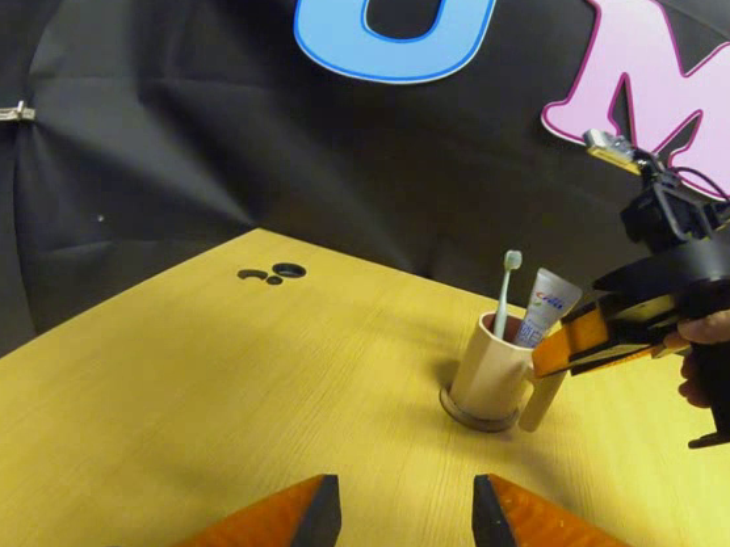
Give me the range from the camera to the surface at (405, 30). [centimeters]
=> ~49.6 centimeters
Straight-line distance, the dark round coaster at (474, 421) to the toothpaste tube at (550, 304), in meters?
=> ~0.158 meters
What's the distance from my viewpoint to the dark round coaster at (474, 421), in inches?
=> ~15.6 inches
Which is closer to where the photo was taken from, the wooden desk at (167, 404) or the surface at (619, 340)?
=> The surface at (619, 340)
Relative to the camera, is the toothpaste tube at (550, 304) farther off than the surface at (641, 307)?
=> Yes
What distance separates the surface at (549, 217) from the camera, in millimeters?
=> ~600 millimeters
